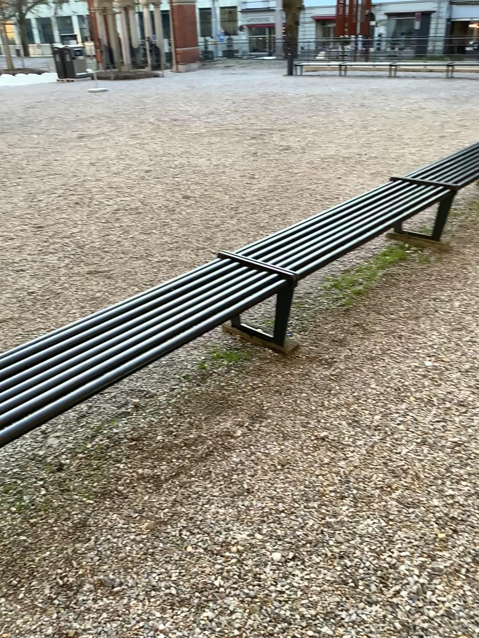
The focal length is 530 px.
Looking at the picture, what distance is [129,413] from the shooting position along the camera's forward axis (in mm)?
2486

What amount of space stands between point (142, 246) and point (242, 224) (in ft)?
3.07

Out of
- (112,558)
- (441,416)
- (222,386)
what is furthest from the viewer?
(222,386)

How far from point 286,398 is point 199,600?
109cm

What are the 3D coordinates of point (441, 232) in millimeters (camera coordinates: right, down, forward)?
(1681, -665, 4371)

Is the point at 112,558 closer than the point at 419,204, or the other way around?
the point at 112,558

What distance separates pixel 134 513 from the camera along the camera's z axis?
1.96 meters

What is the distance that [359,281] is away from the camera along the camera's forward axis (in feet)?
12.1

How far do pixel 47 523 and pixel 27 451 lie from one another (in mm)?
445

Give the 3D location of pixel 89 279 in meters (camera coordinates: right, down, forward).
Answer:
(-1.11, -0.25, 3.96)

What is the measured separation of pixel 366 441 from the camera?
226 cm

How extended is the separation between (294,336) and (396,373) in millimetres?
633

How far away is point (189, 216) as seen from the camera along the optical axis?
195 inches

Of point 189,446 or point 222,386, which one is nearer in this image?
point 189,446

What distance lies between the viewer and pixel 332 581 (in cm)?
169

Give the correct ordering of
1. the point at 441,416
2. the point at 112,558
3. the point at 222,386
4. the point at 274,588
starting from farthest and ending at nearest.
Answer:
the point at 222,386, the point at 441,416, the point at 112,558, the point at 274,588

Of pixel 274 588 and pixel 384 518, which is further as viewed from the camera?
pixel 384 518

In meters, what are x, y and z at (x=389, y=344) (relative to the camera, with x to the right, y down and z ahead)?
(0.84, 0.18, 2.95)

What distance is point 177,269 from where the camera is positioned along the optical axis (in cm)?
411

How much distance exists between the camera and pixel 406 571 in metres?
1.71

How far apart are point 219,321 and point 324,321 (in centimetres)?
100

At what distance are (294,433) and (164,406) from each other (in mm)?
640

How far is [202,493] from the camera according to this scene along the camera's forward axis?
2031 mm
